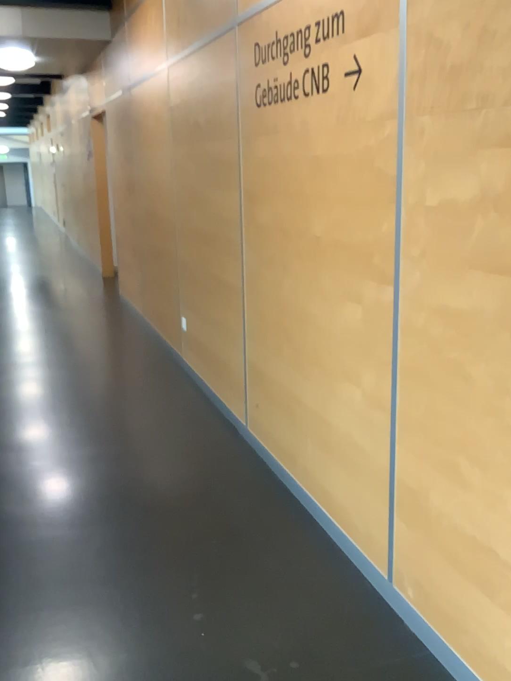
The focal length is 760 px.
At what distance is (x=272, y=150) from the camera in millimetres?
3255

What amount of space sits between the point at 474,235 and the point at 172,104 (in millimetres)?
3507

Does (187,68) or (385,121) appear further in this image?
(187,68)

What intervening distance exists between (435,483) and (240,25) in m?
2.39

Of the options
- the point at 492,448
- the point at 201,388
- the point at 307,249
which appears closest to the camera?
the point at 492,448

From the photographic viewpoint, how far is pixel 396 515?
2.43 m

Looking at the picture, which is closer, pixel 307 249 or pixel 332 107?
pixel 332 107

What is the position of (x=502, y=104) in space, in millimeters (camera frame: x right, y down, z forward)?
(564, -539, 1718)

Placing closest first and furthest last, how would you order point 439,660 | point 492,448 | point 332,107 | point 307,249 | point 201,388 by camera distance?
point 492,448, point 439,660, point 332,107, point 307,249, point 201,388

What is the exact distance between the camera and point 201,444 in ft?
13.2

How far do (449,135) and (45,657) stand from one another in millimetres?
1891

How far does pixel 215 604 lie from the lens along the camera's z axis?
254 cm

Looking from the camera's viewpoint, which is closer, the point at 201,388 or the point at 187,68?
the point at 187,68

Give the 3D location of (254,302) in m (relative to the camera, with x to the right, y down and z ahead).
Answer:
(0.00, -0.18, 3.70)

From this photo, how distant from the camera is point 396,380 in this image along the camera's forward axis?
2.35 meters

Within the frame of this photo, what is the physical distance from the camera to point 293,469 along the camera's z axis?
3392mm

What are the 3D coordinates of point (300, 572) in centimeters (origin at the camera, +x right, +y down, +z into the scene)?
(16, 83, 272)

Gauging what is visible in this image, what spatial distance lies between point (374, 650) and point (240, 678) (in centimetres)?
42

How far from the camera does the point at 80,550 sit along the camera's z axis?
292cm

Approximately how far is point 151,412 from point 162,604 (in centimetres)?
204

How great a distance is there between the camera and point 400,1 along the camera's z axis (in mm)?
2119

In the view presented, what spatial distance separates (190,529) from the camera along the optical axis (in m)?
3.08

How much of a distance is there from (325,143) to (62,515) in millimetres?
1864
